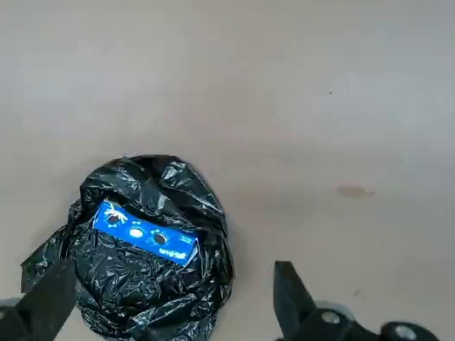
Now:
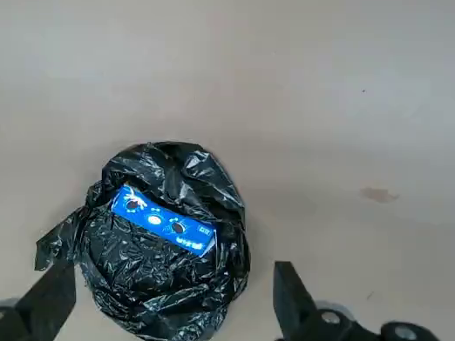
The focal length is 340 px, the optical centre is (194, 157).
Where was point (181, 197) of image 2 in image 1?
[160, 207]
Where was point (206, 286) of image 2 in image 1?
[193, 296]
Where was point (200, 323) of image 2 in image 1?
[190, 333]
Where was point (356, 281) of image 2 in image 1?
[342, 279]
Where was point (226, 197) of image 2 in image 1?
[205, 205]
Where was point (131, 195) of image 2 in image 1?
[111, 210]
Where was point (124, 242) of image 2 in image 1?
[109, 257]
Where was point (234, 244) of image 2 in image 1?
[218, 252]
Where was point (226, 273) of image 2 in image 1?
[212, 281]
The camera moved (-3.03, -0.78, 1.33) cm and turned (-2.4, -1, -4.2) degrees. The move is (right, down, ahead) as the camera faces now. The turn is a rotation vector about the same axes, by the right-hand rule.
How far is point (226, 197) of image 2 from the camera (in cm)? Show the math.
In image 1: (205, 205)
Lens distortion: small
Without the rotation = (205, 205) rotated by (2.4, 1, 4.2) degrees = (208, 191)
Disparity in x = 208 − 226 = -18 px
Pixels from centre = 208 − 194 = 14 px
Depth = (focal length × move right − pixels from centre × move ahead) ÷ disparity = (340 × (-3.03) − 14 × 1.33) ÷ (-18) = (-1030.2 − 18.62) ÷ (-18) = -1048.82 ÷ (-18) = 58.3 cm
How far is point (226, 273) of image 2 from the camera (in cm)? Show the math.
In image 1: (212, 281)
Lens distortion: small
Without the rotation = (212, 281) rotated by (2.4, 1, 4.2) degrees = (209, 266)
Disparity in x = 209 − 226 = -17 px
Pixels from centre = 209 − 194 = 15 px
Depth = (focal length × move right − pixels from centre × move ahead) ÷ disparity = (340 × (-3.03) − 15 × 1.33) ÷ (-17) = (-1030.2 − 19.95) ÷ (-17) = -1050.15 ÷ (-17) = 61.8 cm
